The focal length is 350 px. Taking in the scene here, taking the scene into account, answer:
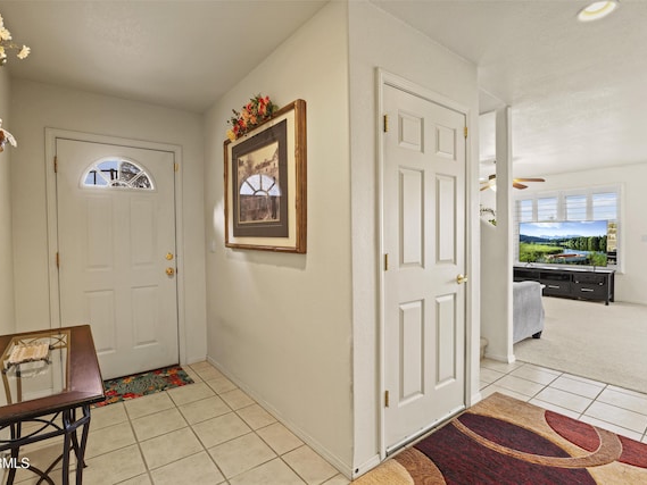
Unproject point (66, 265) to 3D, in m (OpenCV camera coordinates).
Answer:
(-2.12, 0.19, 2.80)

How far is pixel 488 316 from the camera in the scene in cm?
352

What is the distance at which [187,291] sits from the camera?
3.41 meters

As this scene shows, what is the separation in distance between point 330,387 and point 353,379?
0.20m

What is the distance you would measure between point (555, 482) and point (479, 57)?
8.51 ft

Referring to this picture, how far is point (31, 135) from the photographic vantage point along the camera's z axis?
104 inches

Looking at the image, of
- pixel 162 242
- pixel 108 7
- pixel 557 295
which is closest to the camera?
pixel 108 7

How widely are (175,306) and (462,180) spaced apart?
2778 mm

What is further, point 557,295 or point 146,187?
point 557,295

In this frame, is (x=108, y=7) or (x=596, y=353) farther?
(x=596, y=353)

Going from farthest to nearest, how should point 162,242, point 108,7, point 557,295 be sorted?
point 557,295 > point 162,242 > point 108,7

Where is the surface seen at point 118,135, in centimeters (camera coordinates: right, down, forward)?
(-181, -94, 301)

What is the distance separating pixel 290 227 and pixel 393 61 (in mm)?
1128

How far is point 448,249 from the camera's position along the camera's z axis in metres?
2.37

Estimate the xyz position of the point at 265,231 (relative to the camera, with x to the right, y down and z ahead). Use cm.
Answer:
(-41, -8, 242)

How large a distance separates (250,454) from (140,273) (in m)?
1.95

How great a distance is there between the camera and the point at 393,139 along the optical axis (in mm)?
2008

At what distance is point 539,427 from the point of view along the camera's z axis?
231 centimetres

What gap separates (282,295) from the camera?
2309 millimetres

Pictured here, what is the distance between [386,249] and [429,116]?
35.9 inches

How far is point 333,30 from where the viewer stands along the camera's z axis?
1.85 metres

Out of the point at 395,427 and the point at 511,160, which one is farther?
the point at 511,160

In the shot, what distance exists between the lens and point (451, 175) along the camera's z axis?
2365 mm
